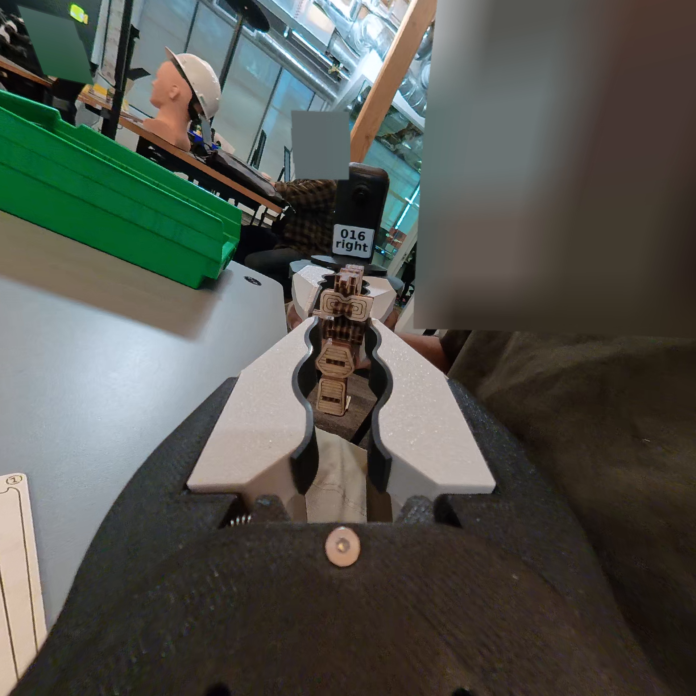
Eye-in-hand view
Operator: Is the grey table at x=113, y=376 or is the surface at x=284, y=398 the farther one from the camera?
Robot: The farther one is the grey table at x=113, y=376.
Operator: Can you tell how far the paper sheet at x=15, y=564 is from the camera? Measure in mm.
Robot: I'd say 113 mm.
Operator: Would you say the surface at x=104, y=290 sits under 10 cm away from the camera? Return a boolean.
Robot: false
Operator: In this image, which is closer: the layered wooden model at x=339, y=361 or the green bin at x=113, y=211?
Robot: The layered wooden model is closer to the camera.
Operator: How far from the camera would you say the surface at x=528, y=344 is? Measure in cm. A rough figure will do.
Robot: Roughly 26 cm.
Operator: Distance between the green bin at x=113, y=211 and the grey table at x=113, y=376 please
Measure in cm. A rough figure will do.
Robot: The distance is about 24 cm.
